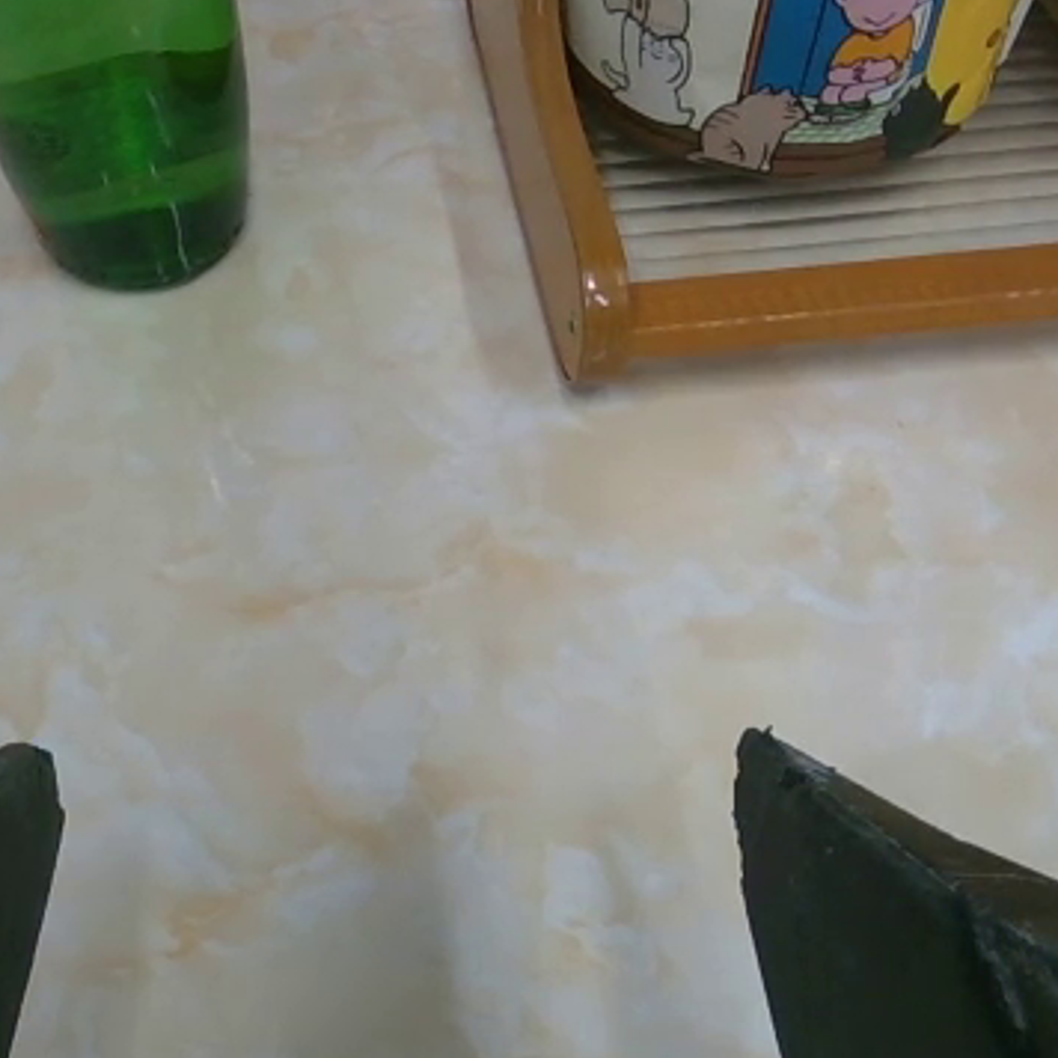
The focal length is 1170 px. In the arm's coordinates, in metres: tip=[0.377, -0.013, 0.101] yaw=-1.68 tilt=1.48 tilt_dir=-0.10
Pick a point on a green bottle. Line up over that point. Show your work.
Green bottle: pixel (90, 10)
Spot straight below the gripper: (410, 980)
Error right in the picture ≈ -0.065 m
Error up in the picture ≈ 0.180 m
Picture right, in the arm's axes = (cos(yaw), sin(yaw)) = (cos(-1.68), sin(-1.68)) = (-0.109, -0.994)
Picture up, in the arm's axes = (-sin(yaw), cos(yaw)) = (0.994, -0.109)
Move = error right × picture right + error up × picture up = -0.065 × (-0.109, -0.994) + 0.180 × (0.994, -0.109) = (0.186, 0.045) m
Goal = tip + move = (0.377, -0.013) + (0.186, 0.045) = (0.563, 0.032) m
Distance to move = √(0.186² + 0.045²) = 0.191 m
Lined up before the move (within 0.02 m)? 0.191 ≥ 0.02, so no
